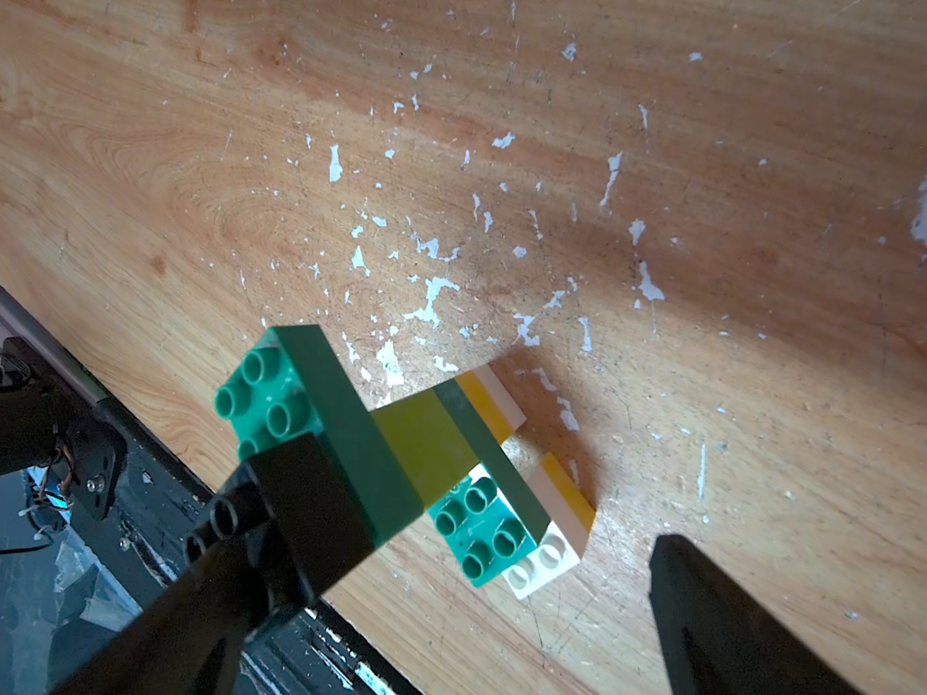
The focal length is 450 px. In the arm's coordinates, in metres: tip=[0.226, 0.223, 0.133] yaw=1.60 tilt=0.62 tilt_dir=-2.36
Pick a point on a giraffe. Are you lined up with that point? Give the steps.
Giraffe: at (426, 451)
Going straight down, the gripper lands at: (569, 422)
Gap right in the picture ≈ -0.030 m
Gap up in the picture ≈ 0.006 m (measured parallel to the ground, though from here the point appears below the landing spot)
Picture right, in the arm's axes = (cos(yaw), sin(yaw)) = (cos(1.60), sin(1.60)) = (-0.029, 1.000)
Picture up, in the arm's axes = (-sin(yaw), cos(yaw)) = (-1.000, -0.029)
Move = gap right * picture right + gap up * picture up = -0.030 * (-0.029, 1.000) + 0.006 * (-1.000, -0.029) = (-0.005, -0.030) m
Goal = tip + move = (0.226, 0.223) + (-0.005, -0.030) = (0.221, 0.193) m
Distance to move = sqrt((-0.005)^2 + (-0.030)^2) = 0.030 m
Lined up (within 0.02 m)? 0.030 >= 0.02, so no
